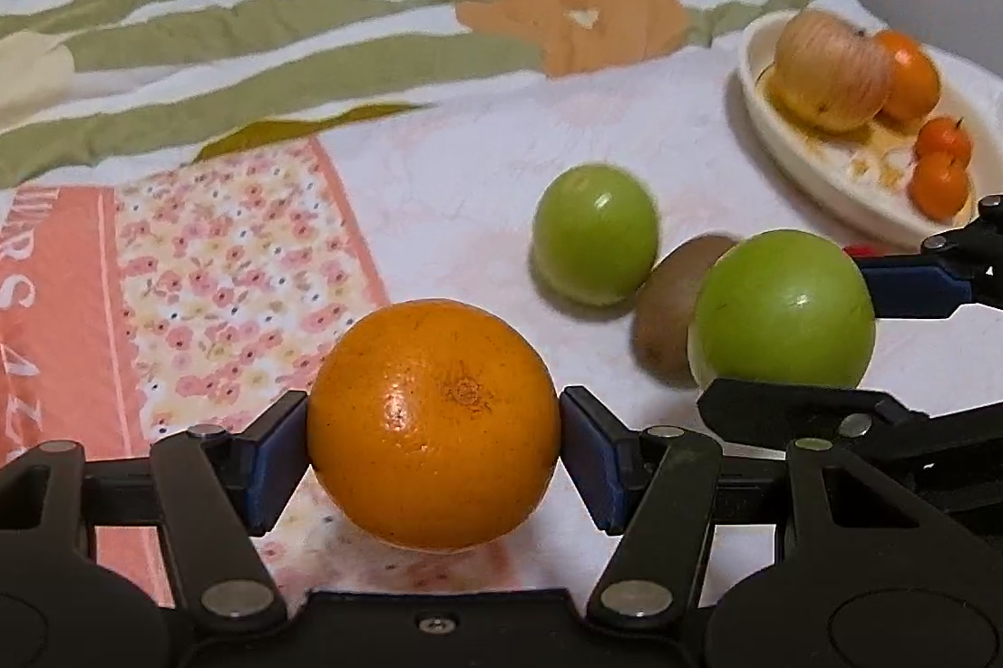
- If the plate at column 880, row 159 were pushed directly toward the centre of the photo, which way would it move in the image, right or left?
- Left
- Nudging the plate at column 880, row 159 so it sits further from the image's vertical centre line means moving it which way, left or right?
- Right
